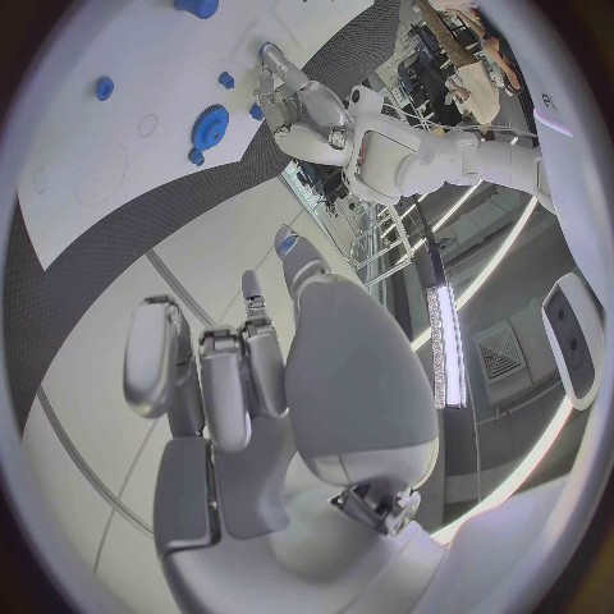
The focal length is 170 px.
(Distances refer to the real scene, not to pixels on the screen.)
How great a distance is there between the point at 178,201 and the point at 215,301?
0.882 m

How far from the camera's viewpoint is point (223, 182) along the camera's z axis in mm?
362

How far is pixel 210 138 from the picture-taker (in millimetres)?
179

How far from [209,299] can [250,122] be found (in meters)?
0.955

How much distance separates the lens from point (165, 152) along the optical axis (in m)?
0.148

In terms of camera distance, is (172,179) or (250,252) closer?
(172,179)

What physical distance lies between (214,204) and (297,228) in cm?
102.1

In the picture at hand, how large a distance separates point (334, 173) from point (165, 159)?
205.3 cm

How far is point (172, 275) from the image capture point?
815 mm

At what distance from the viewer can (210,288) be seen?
102.2 centimetres

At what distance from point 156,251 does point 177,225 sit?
25.74 inches

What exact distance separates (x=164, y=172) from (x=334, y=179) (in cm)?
209.4

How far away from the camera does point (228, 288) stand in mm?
1135

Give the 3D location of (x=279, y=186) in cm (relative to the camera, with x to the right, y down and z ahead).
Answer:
(-17.7, -79.0, 127.7)

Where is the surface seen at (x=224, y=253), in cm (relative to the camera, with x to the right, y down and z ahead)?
(-51.3, -28.4, 107.1)

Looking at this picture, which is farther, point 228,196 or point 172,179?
point 228,196

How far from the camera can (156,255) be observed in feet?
2.393

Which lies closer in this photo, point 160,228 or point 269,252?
point 160,228

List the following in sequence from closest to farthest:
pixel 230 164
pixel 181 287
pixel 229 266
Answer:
pixel 230 164 < pixel 181 287 < pixel 229 266

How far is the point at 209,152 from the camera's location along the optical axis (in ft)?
0.750

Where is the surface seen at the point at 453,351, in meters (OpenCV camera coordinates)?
(0.508, 0.118, 0.438)

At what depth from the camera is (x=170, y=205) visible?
0.245 meters

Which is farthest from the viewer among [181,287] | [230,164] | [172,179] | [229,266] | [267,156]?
[229,266]
